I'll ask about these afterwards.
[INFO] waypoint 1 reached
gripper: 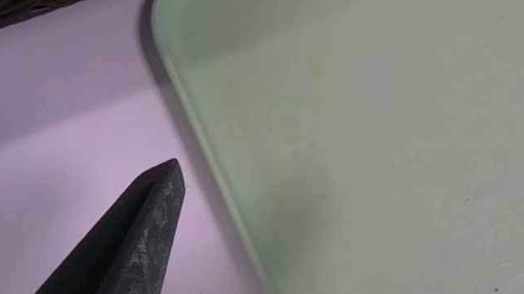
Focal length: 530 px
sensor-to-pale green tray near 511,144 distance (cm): 22.7
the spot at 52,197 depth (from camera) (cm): 22.5
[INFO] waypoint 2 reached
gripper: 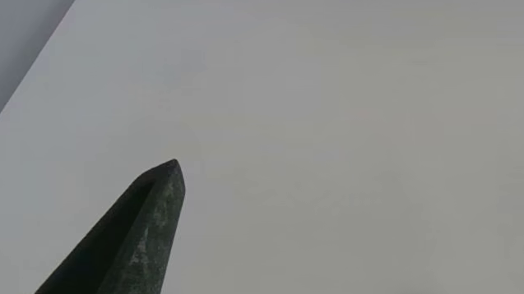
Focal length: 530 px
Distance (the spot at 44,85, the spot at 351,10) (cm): 21.5
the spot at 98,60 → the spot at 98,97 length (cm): 5.0
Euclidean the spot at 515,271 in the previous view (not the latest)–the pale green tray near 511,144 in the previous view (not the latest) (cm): 5.7
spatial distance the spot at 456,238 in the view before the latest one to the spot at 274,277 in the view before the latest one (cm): 8.0
